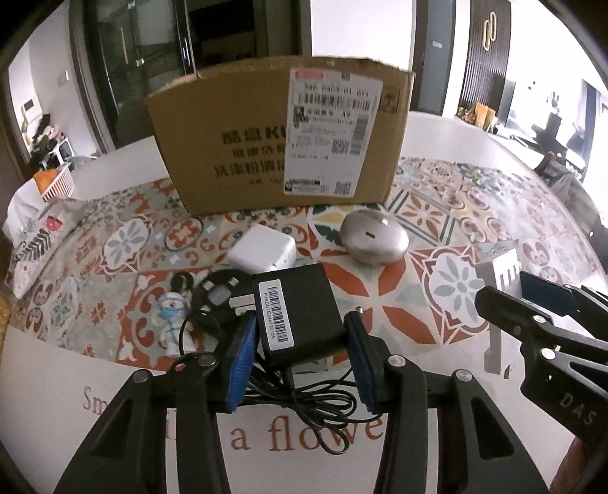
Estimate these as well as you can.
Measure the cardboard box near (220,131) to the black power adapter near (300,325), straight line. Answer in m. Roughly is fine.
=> It's about 0.17 meters.
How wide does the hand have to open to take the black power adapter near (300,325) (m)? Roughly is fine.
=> Looks like 0.04 meters.
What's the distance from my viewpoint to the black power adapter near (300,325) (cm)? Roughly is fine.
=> 11 centimeters or so.
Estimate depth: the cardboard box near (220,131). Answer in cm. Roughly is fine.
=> The cardboard box near (220,131) sits about 17 centimeters away.
